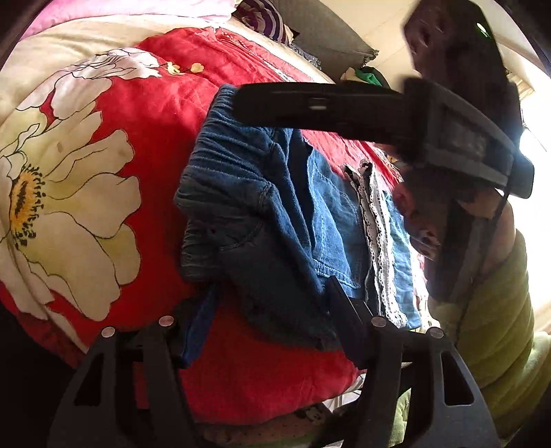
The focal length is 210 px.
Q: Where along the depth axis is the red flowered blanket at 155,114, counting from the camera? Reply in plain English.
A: The red flowered blanket at 155,114 has a depth from the camera of 11.2 centimetres.
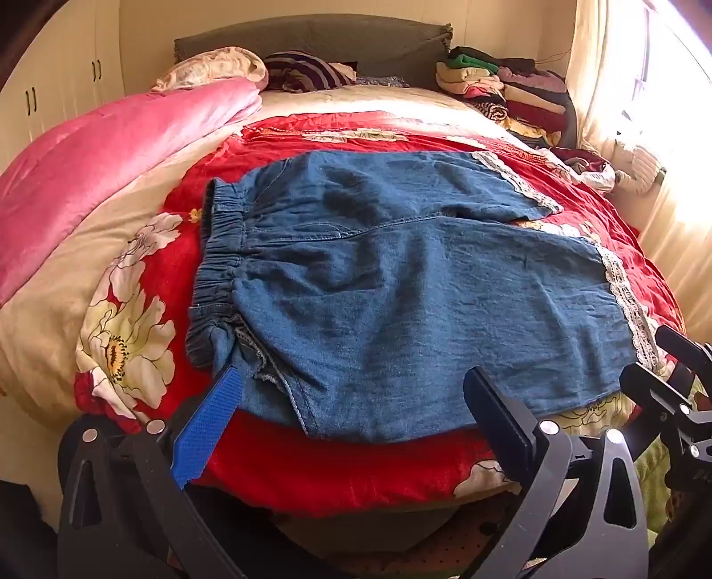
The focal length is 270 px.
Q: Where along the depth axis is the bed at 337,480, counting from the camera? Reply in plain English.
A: The bed at 337,480 has a depth from the camera of 14.5 centimetres.
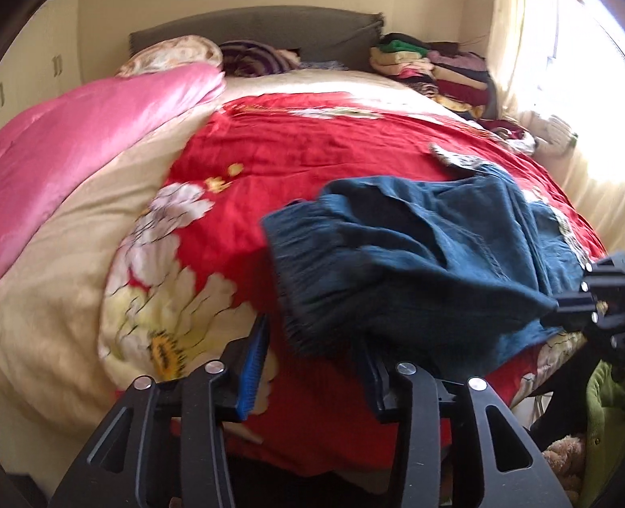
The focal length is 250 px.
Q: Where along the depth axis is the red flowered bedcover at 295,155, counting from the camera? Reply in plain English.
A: The red flowered bedcover at 295,155 has a depth from the camera of 29.0 centimetres.
